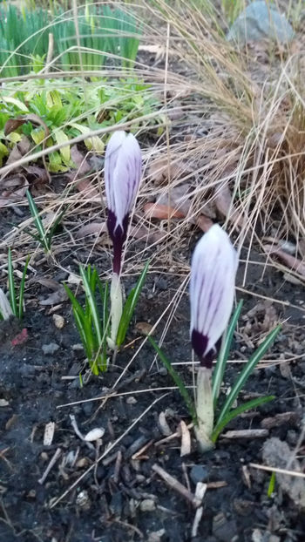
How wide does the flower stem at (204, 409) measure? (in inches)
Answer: 0.3 in.
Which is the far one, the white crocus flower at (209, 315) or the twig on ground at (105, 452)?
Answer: The twig on ground.
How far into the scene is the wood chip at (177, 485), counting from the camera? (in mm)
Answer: 424 mm.
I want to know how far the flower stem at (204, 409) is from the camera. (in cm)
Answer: 42.0 cm.
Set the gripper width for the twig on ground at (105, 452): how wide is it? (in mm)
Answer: 2 mm.
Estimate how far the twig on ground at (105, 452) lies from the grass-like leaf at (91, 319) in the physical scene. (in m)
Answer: 0.080 m.
